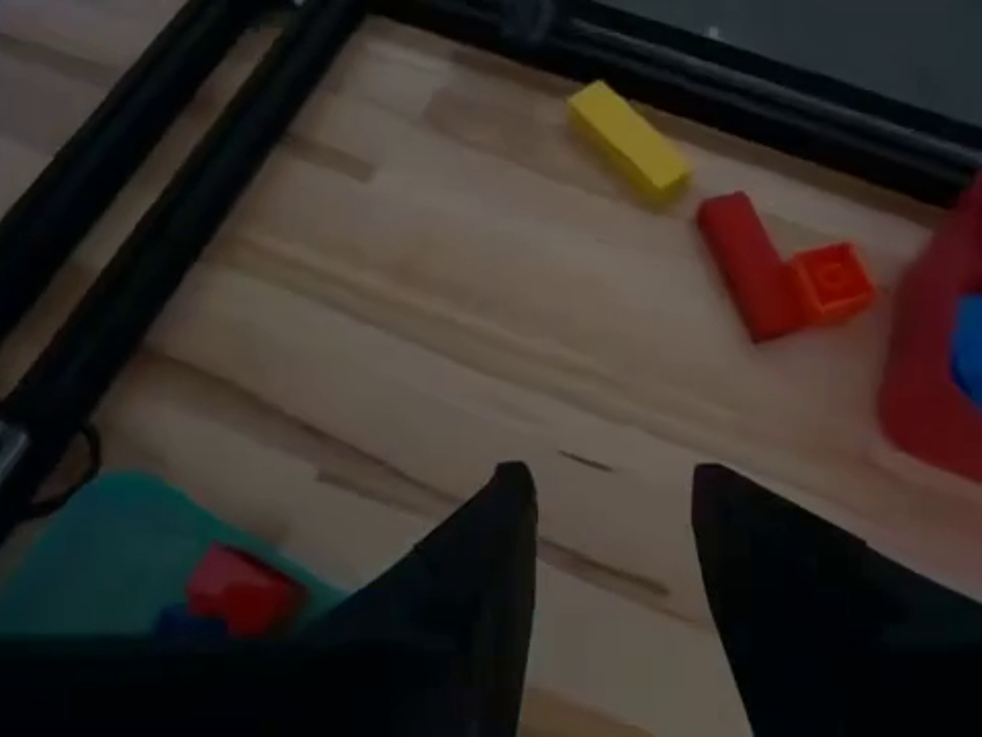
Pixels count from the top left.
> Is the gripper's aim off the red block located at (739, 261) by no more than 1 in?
No.
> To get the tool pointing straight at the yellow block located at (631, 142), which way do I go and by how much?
1.0 in right, 2.0 in up.
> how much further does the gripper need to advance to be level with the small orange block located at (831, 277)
8.5 in.
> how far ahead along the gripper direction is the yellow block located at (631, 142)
10.4 in.
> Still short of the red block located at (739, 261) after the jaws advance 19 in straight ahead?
No.
